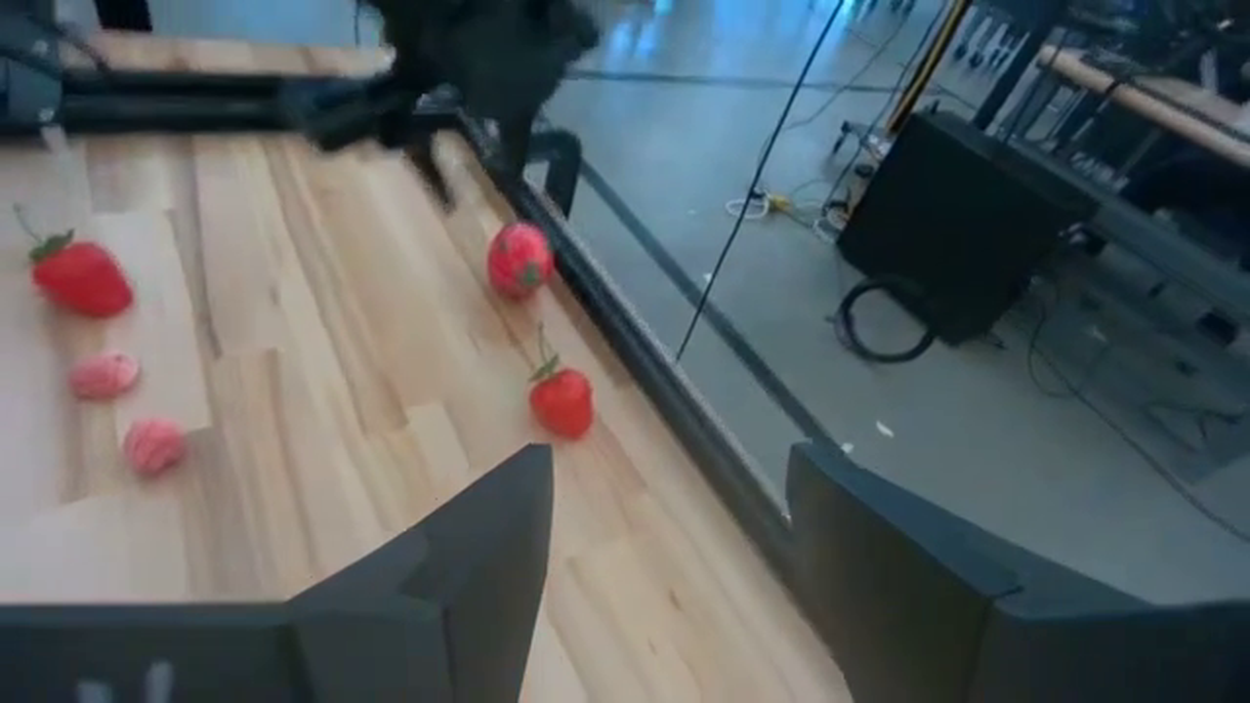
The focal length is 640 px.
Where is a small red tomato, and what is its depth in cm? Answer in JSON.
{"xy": [518, 260], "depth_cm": 44.6}
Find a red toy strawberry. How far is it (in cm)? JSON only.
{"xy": [81, 280], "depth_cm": 35.3}
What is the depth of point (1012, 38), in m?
2.730
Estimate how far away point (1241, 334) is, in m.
2.010
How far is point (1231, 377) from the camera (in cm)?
205.4
